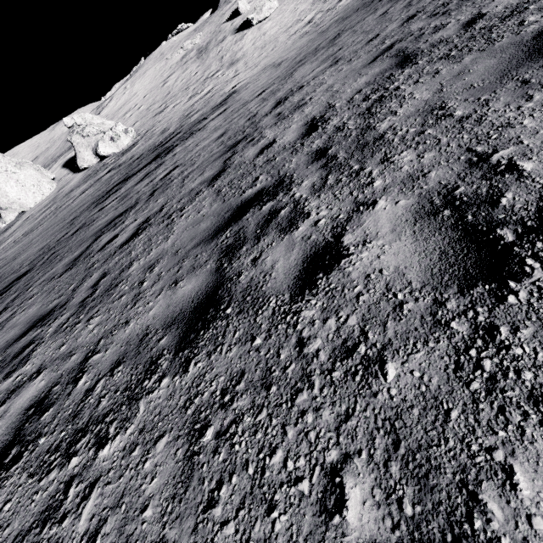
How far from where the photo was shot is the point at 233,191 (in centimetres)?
456

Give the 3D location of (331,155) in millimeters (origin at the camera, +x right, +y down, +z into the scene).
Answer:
(797, -1544, 3619)

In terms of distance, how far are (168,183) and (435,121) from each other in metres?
6.81

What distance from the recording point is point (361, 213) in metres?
2.40

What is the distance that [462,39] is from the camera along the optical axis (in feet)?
14.2

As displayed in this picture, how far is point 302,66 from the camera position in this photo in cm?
1112

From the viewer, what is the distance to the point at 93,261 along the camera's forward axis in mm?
5711

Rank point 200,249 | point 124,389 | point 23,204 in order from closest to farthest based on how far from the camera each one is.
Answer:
point 124,389 < point 200,249 < point 23,204

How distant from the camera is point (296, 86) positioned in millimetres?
8617

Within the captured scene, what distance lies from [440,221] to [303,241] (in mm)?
1087

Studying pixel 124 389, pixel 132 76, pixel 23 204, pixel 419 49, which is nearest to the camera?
pixel 124 389

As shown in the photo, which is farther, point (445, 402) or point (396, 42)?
point (396, 42)

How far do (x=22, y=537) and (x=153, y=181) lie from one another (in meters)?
9.21

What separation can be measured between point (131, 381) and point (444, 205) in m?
2.84

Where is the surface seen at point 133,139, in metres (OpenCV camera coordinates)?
(-11.04, -10.57, 21.75)

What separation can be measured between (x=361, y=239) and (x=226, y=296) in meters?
1.26

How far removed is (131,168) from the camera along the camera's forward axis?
48.6 ft

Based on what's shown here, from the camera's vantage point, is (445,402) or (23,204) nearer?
(445,402)

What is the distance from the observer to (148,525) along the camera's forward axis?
139cm

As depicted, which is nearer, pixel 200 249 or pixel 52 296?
pixel 200 249

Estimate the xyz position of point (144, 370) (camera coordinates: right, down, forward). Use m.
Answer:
(-1.08, 0.84, 2.31)

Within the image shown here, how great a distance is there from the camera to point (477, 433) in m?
1.05

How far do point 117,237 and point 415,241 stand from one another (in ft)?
20.5
